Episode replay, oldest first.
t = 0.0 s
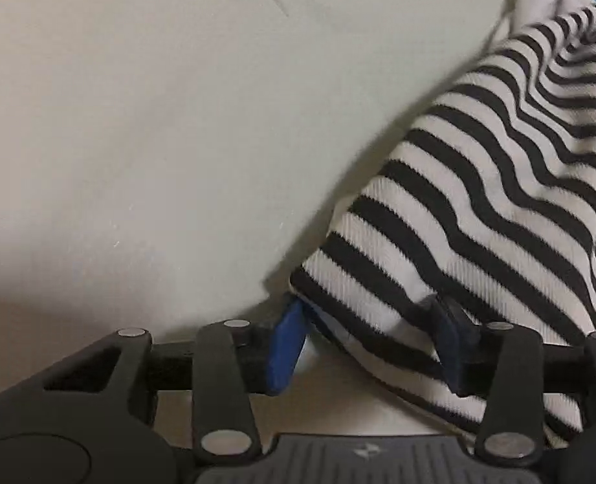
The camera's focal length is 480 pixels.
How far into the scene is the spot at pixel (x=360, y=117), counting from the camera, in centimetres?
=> 19.2cm
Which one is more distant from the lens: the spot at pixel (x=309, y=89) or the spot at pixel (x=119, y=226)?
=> the spot at pixel (x=309, y=89)
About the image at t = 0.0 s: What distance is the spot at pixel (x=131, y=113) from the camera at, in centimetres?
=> 15.6cm
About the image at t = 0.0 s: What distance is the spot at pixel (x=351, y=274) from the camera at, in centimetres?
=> 14.5cm
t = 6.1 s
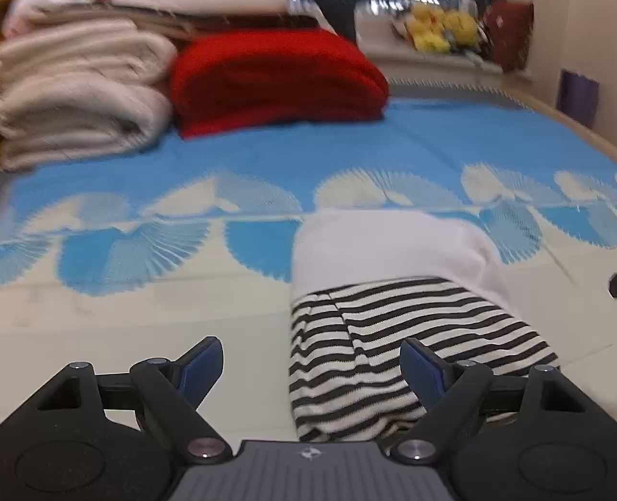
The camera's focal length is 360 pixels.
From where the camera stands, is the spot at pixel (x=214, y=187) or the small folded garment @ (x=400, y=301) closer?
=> the small folded garment @ (x=400, y=301)
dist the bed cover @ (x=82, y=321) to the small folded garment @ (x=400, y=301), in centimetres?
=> 38.7cm
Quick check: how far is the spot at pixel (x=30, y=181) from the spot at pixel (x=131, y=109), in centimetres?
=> 34.0cm
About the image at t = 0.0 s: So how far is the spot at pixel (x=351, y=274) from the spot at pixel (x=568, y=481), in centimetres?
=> 10.0cm
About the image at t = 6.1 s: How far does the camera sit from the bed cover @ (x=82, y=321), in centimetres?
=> 39.0cm
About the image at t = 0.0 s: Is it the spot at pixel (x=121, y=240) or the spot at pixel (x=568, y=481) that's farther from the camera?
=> the spot at pixel (x=121, y=240)
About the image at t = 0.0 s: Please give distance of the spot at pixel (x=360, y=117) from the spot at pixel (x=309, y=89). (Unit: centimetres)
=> 2.4cm
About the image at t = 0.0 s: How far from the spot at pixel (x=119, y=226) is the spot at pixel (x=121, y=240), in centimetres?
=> 0.5cm
